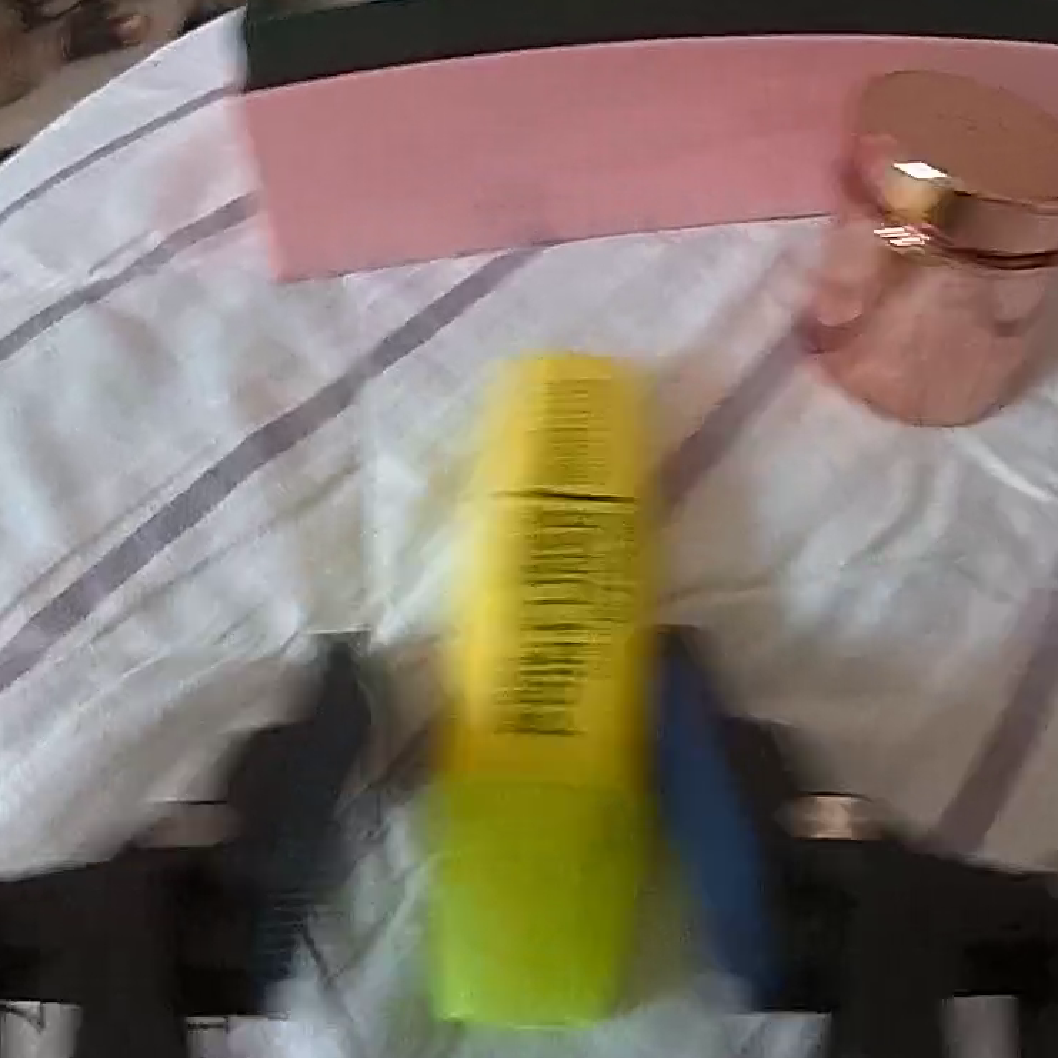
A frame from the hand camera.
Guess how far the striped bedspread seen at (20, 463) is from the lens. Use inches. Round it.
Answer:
Approx. 6 in
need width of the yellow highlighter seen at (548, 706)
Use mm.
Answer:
Approx. 24 mm
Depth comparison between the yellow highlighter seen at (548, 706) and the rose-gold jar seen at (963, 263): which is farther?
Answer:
The rose-gold jar
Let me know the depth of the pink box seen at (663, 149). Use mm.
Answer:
Approx. 176 mm
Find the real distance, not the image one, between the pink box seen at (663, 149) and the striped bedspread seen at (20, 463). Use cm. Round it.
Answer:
Approx. 14 cm
